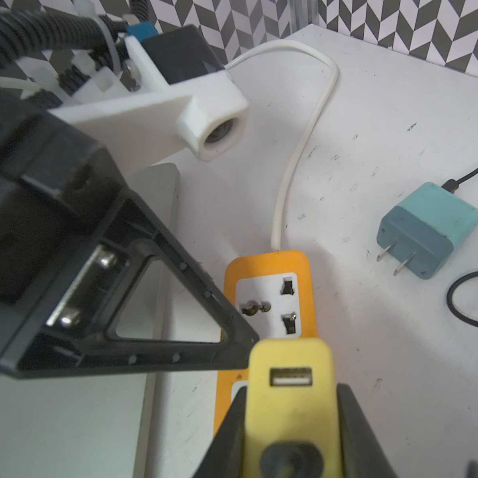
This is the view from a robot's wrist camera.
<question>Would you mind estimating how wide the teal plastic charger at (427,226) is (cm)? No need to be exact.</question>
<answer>5 centimeters.</answer>
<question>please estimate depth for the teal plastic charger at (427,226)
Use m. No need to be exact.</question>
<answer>0.16 meters.</answer>
